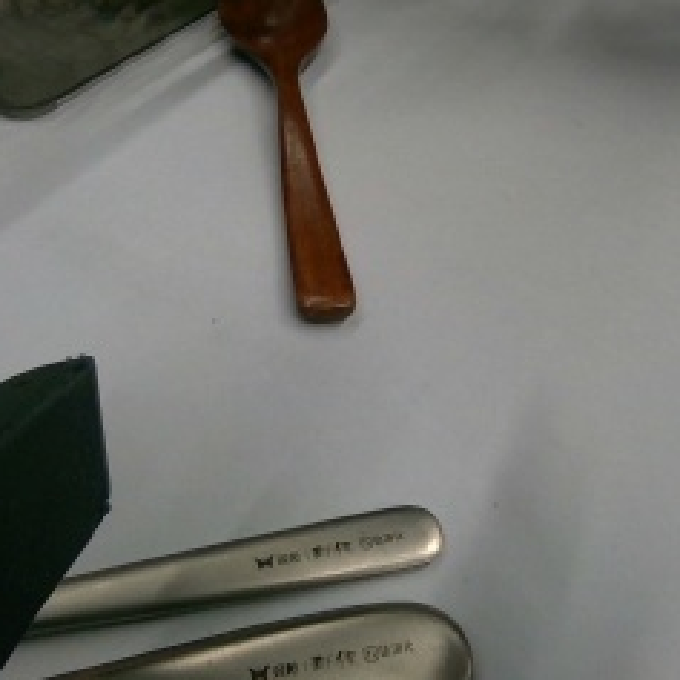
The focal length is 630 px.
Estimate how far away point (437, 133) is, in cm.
22.4
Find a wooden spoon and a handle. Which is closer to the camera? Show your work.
Wooden spoon: at (274, 24), depth ≈ 23.1 cm
Handle: at (377, 543), depth ≈ 12.6 cm
Compare the depths: 12.6 < 23.1
Answer: handle
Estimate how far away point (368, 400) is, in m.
0.151
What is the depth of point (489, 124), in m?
0.232
